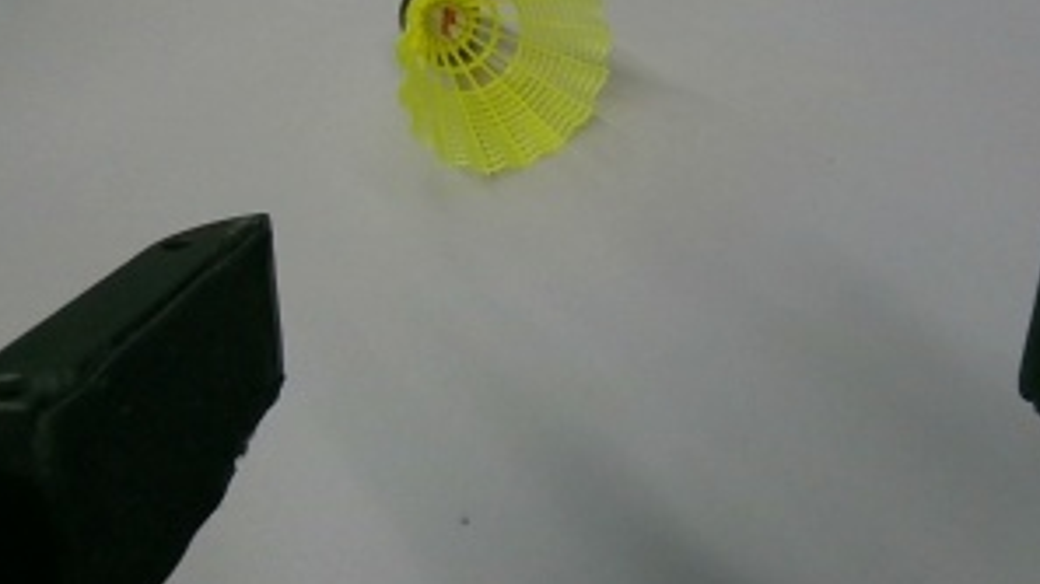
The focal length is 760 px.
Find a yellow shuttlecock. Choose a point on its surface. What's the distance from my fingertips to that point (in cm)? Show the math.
Where the fingertips would meet: at (633, 226), depth ~ 11.2 cm
Yellow shuttlecock: at (505, 43), depth ~ 24.7 cm
Forward = object depth - fingertip depth = 24.7 - 11.2 = 13.5 cm
Right of the fingertips ~ -3.1 cm
Down from the fingertips ~ -5.1 cm
Distance = sqrt(forward**2 + right**2 + down**2) = sqrt(13.5**2 + (-3.1)**2 + (-5.1)**2) = 14.8 cm
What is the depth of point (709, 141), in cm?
22.0
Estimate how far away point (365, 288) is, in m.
0.20
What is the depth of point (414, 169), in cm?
23.1
